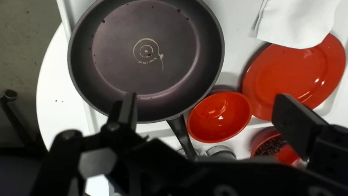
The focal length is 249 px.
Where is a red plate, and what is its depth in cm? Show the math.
Location: (296, 77)
Edge pixels: (241, 91), (345, 61)
Size in the image = √((345 − 241)² + (91 − 61)²) = 108 px
Physical size ≈ 26.9 cm
Depth = focal length × physical size ÷ size in the image = 249 × 26.9 ÷ 108 = 62.0 cm
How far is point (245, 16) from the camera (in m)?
0.540
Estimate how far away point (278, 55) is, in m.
0.593
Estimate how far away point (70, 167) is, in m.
0.087
